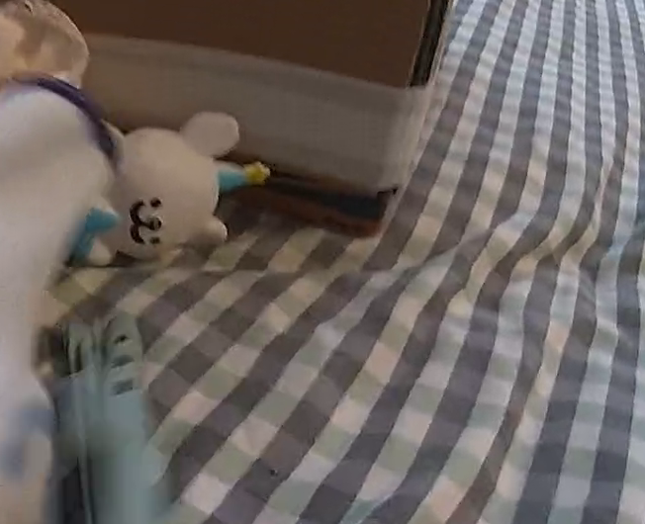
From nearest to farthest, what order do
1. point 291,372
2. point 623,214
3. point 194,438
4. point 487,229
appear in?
point 194,438 → point 291,372 → point 487,229 → point 623,214

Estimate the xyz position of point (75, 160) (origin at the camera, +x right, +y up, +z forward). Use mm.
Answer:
(-59, 27, 142)

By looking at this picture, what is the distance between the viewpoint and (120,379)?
0.130 m

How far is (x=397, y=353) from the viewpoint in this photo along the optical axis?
0.179 metres

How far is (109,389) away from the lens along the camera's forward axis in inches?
5.02

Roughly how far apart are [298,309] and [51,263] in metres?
0.080

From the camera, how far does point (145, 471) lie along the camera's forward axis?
11.4 cm

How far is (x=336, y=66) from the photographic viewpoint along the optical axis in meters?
0.175

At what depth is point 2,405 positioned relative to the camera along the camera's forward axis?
0.102 m

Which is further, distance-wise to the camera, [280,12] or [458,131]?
[458,131]

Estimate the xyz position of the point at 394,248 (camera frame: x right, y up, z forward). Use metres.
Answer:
(0.027, 0.005, 0.226)

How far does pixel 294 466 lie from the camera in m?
0.147

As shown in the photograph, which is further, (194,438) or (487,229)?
(487,229)

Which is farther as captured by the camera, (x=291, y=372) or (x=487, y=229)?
(x=487, y=229)

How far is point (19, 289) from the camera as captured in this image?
12.5 cm

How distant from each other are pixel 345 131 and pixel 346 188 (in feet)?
0.081

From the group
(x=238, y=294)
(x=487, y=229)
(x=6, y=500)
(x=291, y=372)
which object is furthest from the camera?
(x=487, y=229)

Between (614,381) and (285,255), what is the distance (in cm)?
12.1

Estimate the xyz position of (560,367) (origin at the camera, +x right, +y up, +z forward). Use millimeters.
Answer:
(78, -29, 185)

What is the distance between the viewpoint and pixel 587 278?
0.750ft

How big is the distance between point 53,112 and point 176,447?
0.292ft

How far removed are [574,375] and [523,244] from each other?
2.46 inches

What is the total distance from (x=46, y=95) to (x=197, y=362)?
0.083 metres
